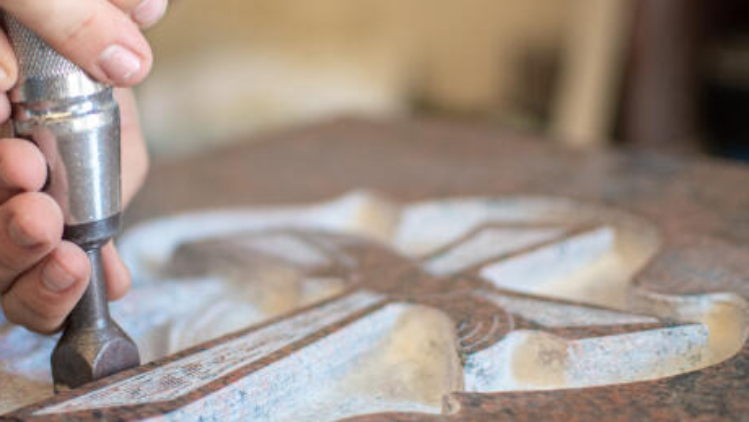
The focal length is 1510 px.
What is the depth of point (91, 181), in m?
0.457
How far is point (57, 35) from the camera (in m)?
0.431
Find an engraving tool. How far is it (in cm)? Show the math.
Location: (77, 191)
Endpoints: (15, 18), (103, 373)
Apparent span = sqrt((103 - 15)**2 + (373 - 18)**2) = 366 px
Real span ~ 11.0 cm
Distance = focal length * real span / apparent span = 1510 * 11.0 / 366 = 45.4 cm
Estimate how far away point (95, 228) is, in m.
0.465
